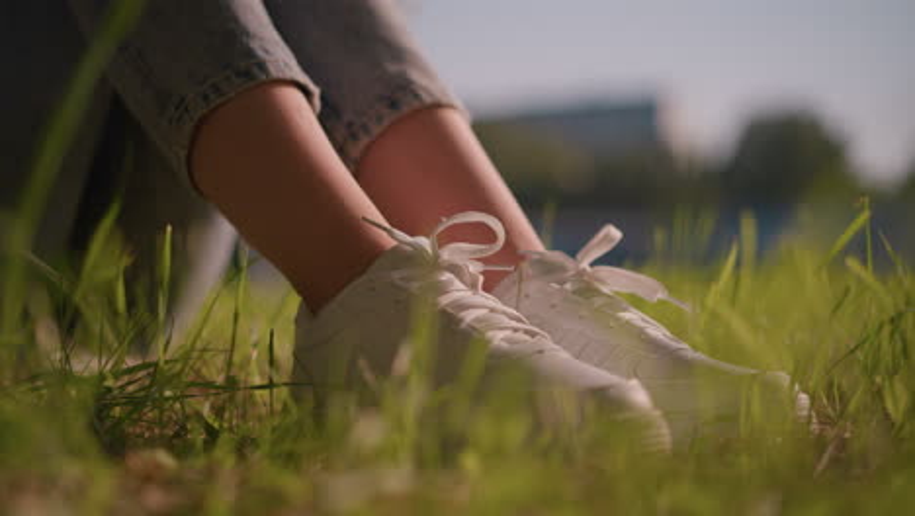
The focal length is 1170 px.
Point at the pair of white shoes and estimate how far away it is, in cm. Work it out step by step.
Pixel: (532, 337)
Edges: (302, 309), (806, 399)
Size in pixels = sqrt((806 - 302)**2 + (399 - 309)**2) = 512 px
Physical size ~ 33.5 cm
Distance from the camera = focal length * physical size / size in pixels = 1170 * 33.5 / 512 = 76.6 cm
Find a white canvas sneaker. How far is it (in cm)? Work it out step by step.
Pixel: (458, 323)
Edges: (302, 307), (661, 417)
Size in pixels = sqrt((661 - 302)**2 + (417 - 307)**2) = 375 px
Physical size ~ 24.5 cm
Distance from the camera = focal length * physical size / size in pixels = 1170 * 24.5 / 375 = 76.4 cm
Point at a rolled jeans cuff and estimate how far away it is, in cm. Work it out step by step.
Pixel: (217, 96)
Edges: (163, 143), (296, 63)
Size in pixels = sqrt((296 - 163)**2 + (143 - 63)**2) = 155 px
Physical size ~ 10.4 cm
Distance from the camera = focal length * physical size / size in pixels = 1170 * 10.4 / 155 = 78.5 cm
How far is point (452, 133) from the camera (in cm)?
92.4
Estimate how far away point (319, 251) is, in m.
0.779
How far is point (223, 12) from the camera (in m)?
0.783
